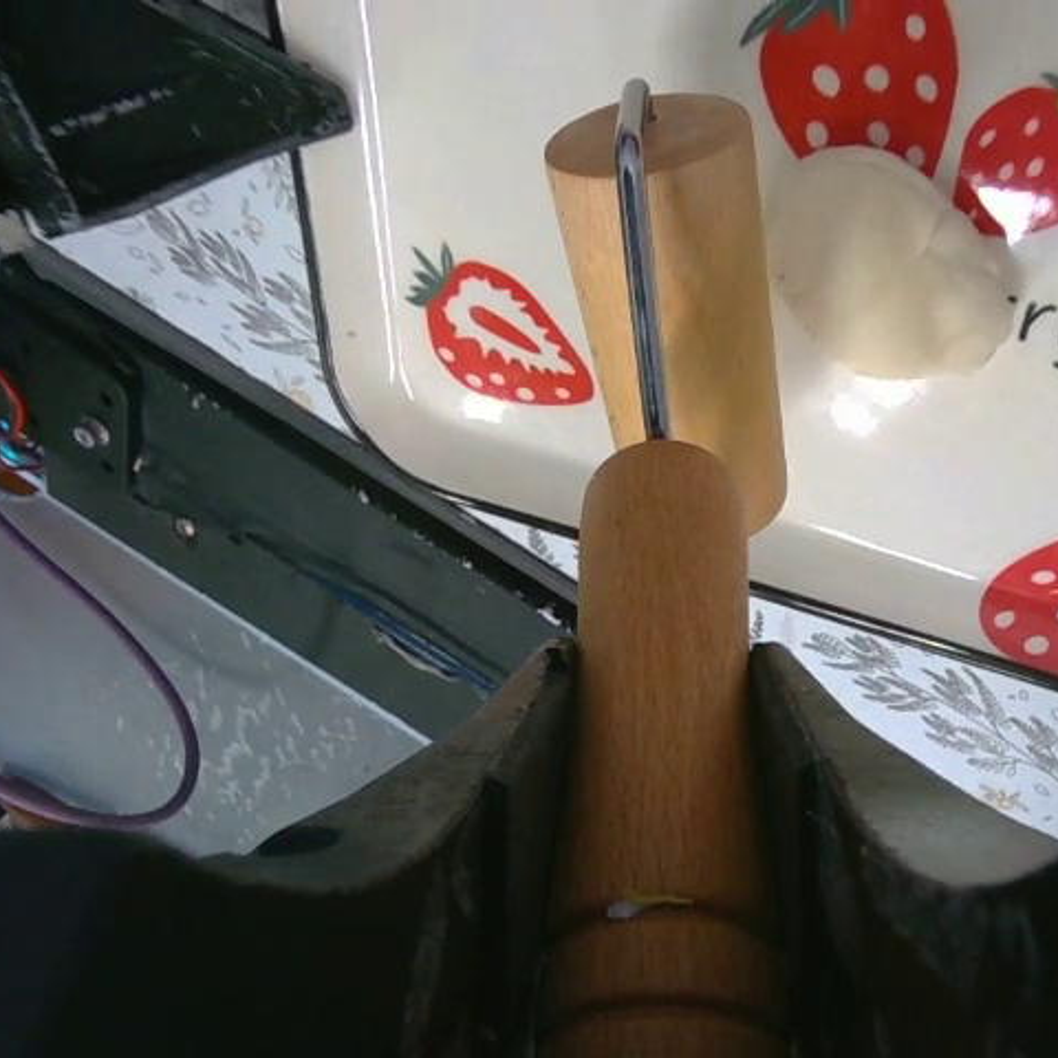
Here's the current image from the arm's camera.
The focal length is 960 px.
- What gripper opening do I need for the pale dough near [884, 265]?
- 6.9 cm
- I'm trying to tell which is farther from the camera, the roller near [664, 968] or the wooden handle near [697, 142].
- the wooden handle
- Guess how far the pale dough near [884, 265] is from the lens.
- 24.3 cm
